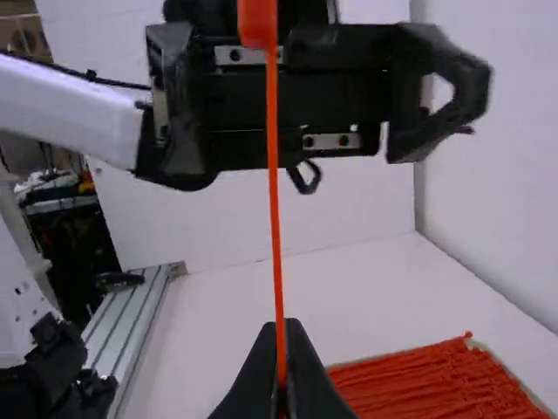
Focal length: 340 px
Q1. Of the point at (x=377, y=243) and the point at (x=493, y=263), which sits deeper in the scene? Reply in plain English.
A1. The point at (x=377, y=243) is more distant.

Q2. Who's closer to the camera, the point at (x=141, y=116) or the point at (x=500, y=93)? Reply in plain English.
A2. That would be the point at (x=141, y=116).

Q3. What's the range from the camera to the point at (x=238, y=188) in cm? A rough figure will do. Reply in plain English.
A3. I'd estimate 82 centimetres.

Q4. The point at (x=232, y=143) closer than 20 centimetres to the lens?
A4. Yes.

Q5. depth of the point at (x=296, y=315)
Answer in cm. A rough figure will do. Reply in plain English.
A5. 65 centimetres from the camera.

Q6. What distance separates the point at (x=500, y=93) from the point at (x=493, y=263) in cm? A rough figure will do. Reply in plain English.
A6. About 32 centimetres, straight-line.

Q7. In three-dimensional space, how far apart are the point at (x=238, y=188) and the point at (x=141, y=116) in cm? A rough figure will do. Reply in plain English.
A7. They're about 58 centimetres apart.

